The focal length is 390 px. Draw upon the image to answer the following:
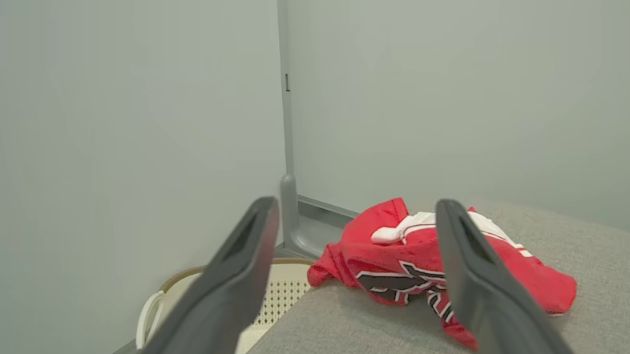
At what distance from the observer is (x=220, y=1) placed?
2.058 feet

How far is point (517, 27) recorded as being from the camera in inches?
27.57

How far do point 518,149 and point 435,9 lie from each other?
327 millimetres

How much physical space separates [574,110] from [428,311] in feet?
1.88

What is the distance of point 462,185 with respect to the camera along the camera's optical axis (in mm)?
858

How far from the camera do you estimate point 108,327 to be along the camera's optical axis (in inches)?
23.98

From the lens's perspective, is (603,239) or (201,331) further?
(603,239)

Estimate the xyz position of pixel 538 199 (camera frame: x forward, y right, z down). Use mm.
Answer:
(774, 462, 45)

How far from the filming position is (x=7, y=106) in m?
0.44

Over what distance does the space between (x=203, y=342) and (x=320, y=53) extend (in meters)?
0.94

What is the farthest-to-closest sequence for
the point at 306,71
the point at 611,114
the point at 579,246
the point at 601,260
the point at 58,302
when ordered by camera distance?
the point at 306,71 > the point at 611,114 > the point at 58,302 > the point at 579,246 > the point at 601,260

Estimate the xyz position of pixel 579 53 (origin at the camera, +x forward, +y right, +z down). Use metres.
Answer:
(0.658, 0.465, -0.219)

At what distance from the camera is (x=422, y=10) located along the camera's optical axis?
0.78 metres

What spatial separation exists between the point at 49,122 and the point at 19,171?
0.07 metres

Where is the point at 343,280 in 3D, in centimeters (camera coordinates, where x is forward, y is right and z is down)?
(36.5, 2.8, 9.8)

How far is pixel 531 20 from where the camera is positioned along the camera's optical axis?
0.68 meters

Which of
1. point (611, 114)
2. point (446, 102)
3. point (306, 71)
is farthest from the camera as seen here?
point (306, 71)

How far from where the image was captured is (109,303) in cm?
60.2

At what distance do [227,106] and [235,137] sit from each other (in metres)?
0.06

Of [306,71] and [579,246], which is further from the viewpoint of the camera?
[306,71]

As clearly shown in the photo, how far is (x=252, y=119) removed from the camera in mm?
751

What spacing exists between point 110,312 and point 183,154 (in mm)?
267

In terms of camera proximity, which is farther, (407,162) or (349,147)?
(349,147)
